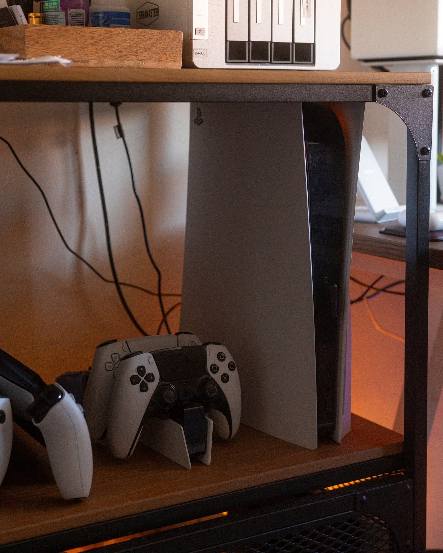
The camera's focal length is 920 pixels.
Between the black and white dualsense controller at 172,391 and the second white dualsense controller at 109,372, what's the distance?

8.2 cm

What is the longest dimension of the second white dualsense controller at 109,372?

14.6 cm

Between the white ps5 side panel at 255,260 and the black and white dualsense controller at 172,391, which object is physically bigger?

The white ps5 side panel

